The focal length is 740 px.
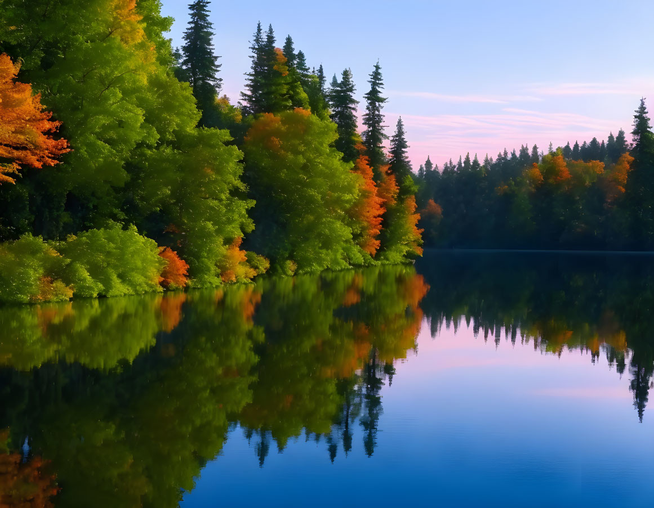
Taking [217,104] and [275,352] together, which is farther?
[217,104]

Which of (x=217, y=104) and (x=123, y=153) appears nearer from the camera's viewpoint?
(x=123, y=153)

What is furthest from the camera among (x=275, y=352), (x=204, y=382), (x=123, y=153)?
(x=123, y=153)

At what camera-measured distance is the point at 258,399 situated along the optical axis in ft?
41.4

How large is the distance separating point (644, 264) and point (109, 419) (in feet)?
248

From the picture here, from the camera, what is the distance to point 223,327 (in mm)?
21609

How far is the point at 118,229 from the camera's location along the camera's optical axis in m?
30.8

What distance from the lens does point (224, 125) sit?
57281mm

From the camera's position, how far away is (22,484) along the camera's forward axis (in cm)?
803

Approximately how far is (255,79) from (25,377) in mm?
57008

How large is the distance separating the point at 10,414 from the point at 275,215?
3844cm

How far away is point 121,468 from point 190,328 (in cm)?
1244

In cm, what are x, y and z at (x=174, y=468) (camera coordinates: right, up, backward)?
(-181, -257, -886)

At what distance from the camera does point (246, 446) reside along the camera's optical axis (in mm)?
9930

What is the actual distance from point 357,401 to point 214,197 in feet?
93.1

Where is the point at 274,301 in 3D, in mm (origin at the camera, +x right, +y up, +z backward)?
(-2167, -1960, -30391)

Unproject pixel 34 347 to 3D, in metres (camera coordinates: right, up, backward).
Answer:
(-6.56, -2.11, -16.64)

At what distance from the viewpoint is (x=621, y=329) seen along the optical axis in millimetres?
23953

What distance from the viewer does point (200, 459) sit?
30.5 ft

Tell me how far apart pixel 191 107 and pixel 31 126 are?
1405 centimetres

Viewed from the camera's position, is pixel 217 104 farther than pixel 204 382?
Yes

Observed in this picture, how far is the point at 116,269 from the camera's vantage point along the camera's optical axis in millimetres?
30656

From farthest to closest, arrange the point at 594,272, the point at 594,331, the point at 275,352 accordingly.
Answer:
the point at 594,272, the point at 594,331, the point at 275,352
